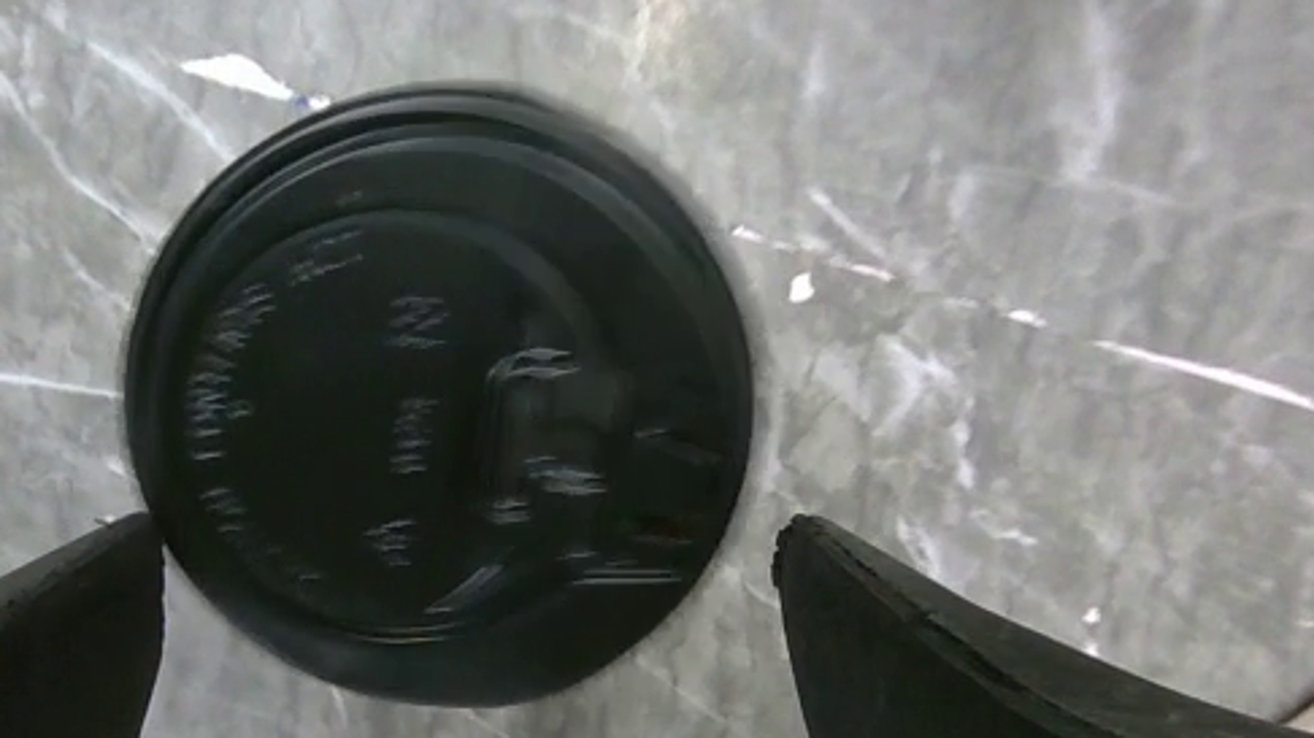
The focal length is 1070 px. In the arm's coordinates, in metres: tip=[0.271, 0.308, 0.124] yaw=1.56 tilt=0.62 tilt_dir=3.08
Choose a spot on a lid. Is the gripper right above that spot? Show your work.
Lid: at (442, 398)
Spot straight below the gripper: (468, 542)
Offset right in the picture ≈ -0.003 m
Offset up in the picture ≈ 0.022 m
Picture right, in the arm's axes = (cos(yaw), sin(yaw)) = (cos(1.56), sin(1.56)) = (0.011, 1.000)
Picture up, in the arm's axes = (-sin(yaw), cos(yaw)) = (-1.000, 0.011)
Move = offset right × picture right + offset up × picture up = -0.003 × (0.011, 1.000) + 0.022 × (-1.000, 0.011) = (-0.022, -0.003) m
Goal = tip + move = (0.271, 0.308) + (-0.022, -0.003) = (0.249, 0.305) m
Distance to move = √((-0.022)² + (-0.003)²) = 0.022 m
Lined up (within 0.02 m)? 0.022 ≥ 0.02, so no
